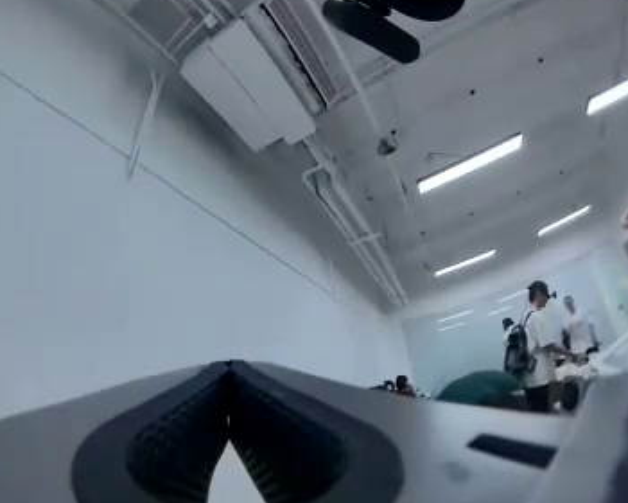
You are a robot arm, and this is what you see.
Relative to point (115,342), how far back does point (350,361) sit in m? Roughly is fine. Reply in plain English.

The distance from the camera to point (350,361) exceeds that to point (115,342) by 2.3 m.

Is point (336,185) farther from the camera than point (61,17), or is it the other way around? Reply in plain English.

Out of point (336,185) and point (61,17), the one further from the camera is point (336,185).

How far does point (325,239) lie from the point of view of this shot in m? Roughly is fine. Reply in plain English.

Point (325,239) lies at roughly 3.6 m from the camera.

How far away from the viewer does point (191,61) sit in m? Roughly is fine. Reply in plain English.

In this image, the depth of point (191,61) is roughly 1.3 m.

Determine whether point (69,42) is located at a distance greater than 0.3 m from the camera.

yes

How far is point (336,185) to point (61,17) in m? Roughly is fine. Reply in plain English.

The distance of point (336,185) from point (61,17) is about 2.4 m.

